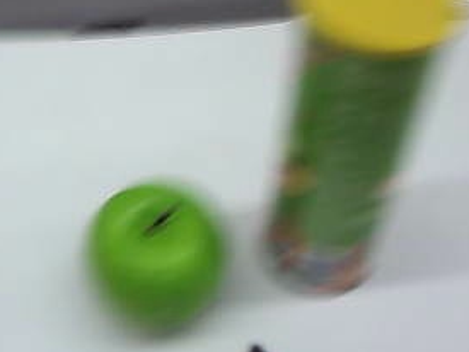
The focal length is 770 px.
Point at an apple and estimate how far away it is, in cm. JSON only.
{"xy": [154, 236], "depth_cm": 42.2}
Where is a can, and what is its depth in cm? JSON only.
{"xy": [377, 9], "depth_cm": 34.5}
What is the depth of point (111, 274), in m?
0.414
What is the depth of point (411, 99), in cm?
35.6
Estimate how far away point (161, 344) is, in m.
0.446
